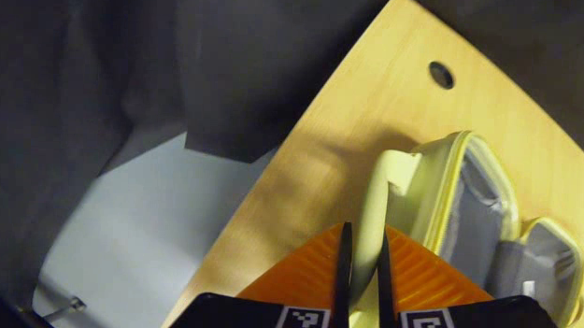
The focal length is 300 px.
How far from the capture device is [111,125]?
718 mm

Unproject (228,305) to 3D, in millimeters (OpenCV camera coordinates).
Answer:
(-23, 52, 85)

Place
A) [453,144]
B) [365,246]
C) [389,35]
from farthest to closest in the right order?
[389,35]
[453,144]
[365,246]

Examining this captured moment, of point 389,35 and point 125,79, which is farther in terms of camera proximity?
point 125,79

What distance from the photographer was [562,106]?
1.370 ft

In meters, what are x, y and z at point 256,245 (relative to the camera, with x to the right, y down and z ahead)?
(-0.034, 0.083, 0.261)

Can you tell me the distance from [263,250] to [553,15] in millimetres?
543

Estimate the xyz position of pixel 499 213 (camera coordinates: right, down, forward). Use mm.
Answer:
(219, 75, 269)

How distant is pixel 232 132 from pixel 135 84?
0.356 m

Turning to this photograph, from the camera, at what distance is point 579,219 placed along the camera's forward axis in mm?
412

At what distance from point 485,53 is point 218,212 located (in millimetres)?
939

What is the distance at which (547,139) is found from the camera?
44.0 centimetres

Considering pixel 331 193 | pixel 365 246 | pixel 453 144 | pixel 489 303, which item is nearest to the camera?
pixel 489 303

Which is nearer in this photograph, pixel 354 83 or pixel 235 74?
pixel 354 83

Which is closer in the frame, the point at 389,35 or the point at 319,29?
the point at 389,35

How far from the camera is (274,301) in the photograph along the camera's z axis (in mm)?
94

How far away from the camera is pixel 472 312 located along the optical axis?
6.8 cm

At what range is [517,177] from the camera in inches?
15.30

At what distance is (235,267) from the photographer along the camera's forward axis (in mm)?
250

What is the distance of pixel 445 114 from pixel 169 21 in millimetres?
532

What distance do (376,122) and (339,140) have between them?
0.060 m

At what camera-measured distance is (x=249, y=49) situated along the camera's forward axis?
603 mm

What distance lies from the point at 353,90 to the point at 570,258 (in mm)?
467
